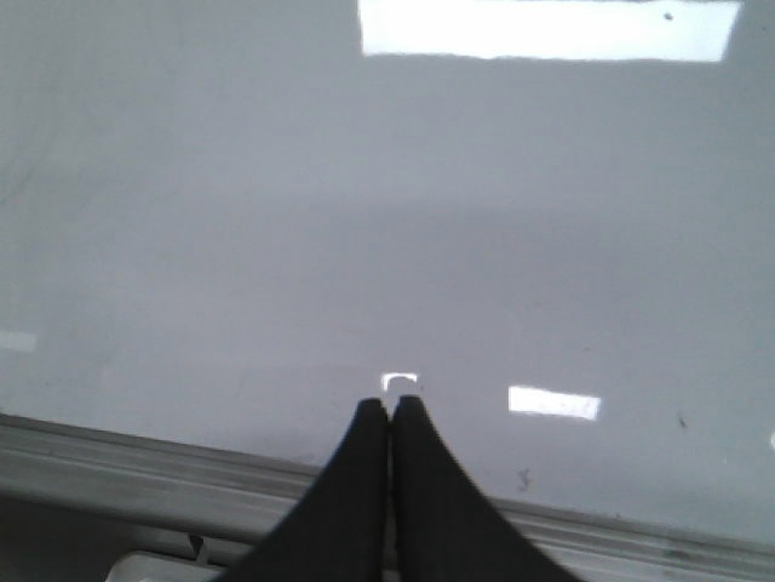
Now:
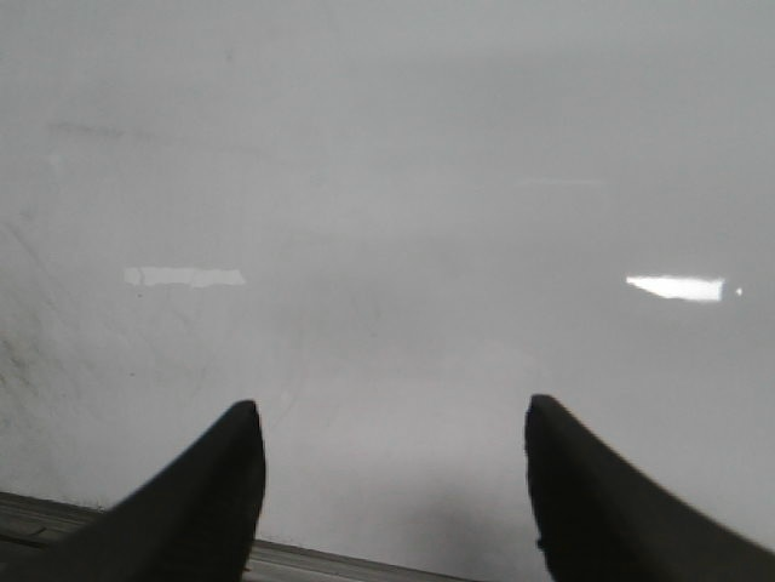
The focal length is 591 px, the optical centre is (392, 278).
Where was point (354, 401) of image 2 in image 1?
[140, 187]
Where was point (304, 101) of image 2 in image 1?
out of view
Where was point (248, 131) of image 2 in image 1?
out of view
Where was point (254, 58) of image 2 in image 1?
out of view
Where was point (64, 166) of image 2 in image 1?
out of view
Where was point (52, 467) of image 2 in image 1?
out of view
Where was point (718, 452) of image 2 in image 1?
[646, 269]
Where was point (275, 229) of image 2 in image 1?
out of view
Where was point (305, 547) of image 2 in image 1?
[22, 419]
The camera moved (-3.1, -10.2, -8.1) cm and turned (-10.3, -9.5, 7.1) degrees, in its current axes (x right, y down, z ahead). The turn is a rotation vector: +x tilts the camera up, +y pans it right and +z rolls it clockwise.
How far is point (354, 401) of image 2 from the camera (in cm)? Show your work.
In image 1: (140, 187)
Lens distortion: small
With the camera's turn undone = (140, 187) rotated by (10.3, 9.5, -7.1) degrees = (226, 109)
Parallax in y = 109 − 401 = -292 px
Pixels from centre = 109 − 278 = -169 px
Depth = (focal length × move down − pixels from centre × move ahead) / parallax = (591 × (-10.2) − (-169) × (-8.1)) / (-292) = (-6028.2 − 1368.9) / (-292) = -7397.1 / (-292) = 25.3 cm
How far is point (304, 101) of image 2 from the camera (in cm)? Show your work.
In image 1: out of view, so can't triangulate
Estimated depth ≈ 23.9 cm
